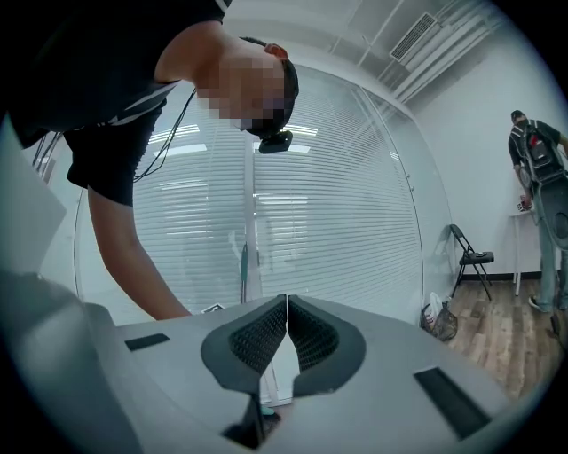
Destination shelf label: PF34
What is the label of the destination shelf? The label is PF34.
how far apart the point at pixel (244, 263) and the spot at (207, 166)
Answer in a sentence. It's about 41.1 centimeters.
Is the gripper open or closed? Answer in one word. Closed
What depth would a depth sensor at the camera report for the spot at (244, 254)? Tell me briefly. 45.7 centimeters.
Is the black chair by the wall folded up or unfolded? The black chair is unfolded and standing on the floor.
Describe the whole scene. A person in a dark short-sleeved top with a device strapped to their head leans over close to the camera, in front of glass panels with white blinds. On the right, another person stands near a white wall, with a black chair and some bags on the wood-look floor. Dark textured gripper jaws show at the bottom of the view.
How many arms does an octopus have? An octopus has eight arms.
